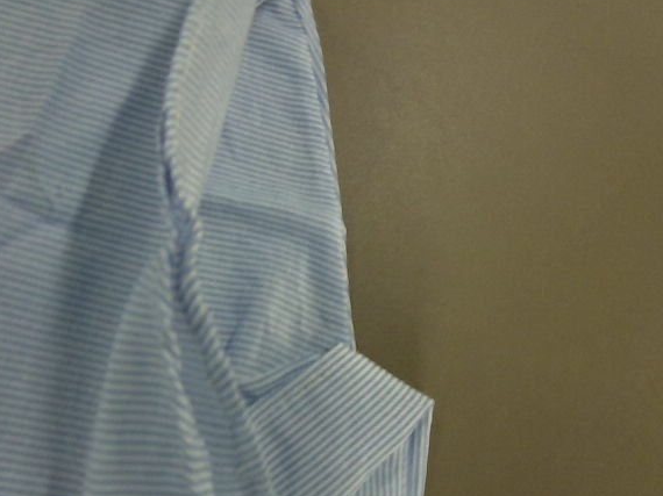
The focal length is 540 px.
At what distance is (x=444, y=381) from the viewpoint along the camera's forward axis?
0.711 ft

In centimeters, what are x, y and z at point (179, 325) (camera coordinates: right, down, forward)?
(-5.8, 3.0, 20.4)

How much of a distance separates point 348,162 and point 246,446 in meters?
0.119

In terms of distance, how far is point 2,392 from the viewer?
190 millimetres

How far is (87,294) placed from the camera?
202mm

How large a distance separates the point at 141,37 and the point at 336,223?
0.348 ft

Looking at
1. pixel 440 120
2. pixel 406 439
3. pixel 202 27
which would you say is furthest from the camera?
pixel 440 120

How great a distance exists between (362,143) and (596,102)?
0.429ft

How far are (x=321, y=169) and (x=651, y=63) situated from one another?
20.0 centimetres

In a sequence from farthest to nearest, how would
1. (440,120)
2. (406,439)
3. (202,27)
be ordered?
1. (440,120)
2. (202,27)
3. (406,439)

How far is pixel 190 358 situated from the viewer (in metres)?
0.203

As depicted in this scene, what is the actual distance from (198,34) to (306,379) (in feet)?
0.467

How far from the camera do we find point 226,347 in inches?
8.23

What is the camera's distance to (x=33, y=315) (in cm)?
19.8

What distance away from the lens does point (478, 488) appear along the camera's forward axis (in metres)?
0.213

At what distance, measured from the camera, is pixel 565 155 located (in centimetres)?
25.8

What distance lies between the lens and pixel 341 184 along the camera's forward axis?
0.219 metres

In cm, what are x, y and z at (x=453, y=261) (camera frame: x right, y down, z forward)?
(5.2, 0.6, 22.8)

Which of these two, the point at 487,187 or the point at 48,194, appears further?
the point at 487,187

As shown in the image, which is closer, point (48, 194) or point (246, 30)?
point (48, 194)

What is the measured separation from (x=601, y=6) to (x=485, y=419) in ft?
0.732

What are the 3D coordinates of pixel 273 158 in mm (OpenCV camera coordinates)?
(-23, -35, 213)

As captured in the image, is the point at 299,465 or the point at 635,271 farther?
the point at 635,271
